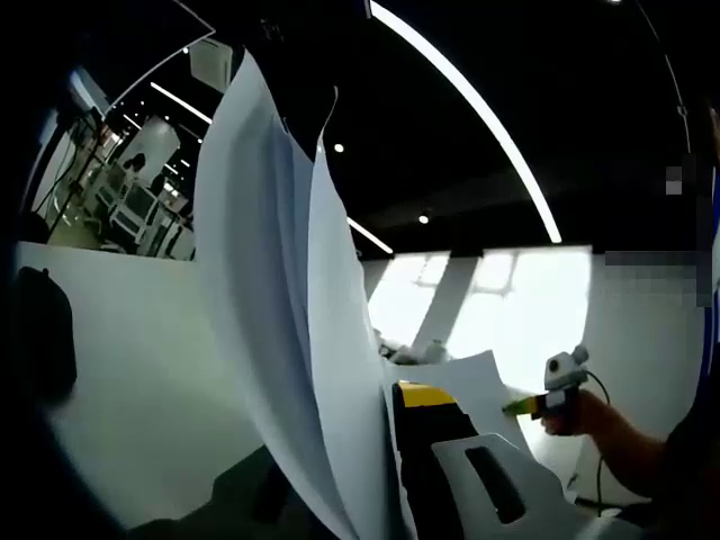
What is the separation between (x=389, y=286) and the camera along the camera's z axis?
4.84 m

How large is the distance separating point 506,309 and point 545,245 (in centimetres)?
106.4

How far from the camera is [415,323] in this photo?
373.2 centimetres

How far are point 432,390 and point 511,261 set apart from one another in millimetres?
3439

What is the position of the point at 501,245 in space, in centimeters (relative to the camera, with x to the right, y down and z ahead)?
(181.8, -38.5, 327.4)

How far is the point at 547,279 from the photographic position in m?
2.43

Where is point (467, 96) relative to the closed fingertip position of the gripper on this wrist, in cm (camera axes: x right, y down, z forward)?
(63.5, -133.8, 118.8)

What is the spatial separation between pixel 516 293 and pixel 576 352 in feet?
9.17

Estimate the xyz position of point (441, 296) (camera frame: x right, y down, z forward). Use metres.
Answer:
(0.949, 0.398, 3.657)

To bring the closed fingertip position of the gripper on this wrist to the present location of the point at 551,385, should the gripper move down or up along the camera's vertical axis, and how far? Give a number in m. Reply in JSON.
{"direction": "down", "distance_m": 0.141}

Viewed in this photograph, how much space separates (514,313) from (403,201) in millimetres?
2270

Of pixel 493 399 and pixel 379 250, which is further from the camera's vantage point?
pixel 379 250

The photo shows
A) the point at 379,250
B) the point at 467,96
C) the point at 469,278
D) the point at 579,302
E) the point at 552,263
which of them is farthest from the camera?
the point at 379,250

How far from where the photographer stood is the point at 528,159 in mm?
1887

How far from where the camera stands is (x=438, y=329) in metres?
3.33

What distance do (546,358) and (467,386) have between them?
2488 mm

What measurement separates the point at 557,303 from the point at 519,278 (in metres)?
0.69

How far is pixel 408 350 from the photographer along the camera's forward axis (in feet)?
10.71

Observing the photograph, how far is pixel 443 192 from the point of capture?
2966 mm

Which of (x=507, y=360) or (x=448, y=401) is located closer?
(x=448, y=401)

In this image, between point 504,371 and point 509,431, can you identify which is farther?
point 504,371

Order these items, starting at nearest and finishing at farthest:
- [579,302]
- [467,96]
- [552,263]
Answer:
[467,96]
[579,302]
[552,263]

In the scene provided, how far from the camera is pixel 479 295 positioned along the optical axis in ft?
10.26

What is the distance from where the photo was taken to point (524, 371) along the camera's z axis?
6.786 ft

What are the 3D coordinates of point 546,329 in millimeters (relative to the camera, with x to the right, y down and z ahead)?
(1849, 649, 2142)

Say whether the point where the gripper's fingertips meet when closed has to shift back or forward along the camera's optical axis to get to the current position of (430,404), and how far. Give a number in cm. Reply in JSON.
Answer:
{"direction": "back", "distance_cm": 4.1}

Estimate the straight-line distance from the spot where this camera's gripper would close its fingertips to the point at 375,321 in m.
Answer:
4.50
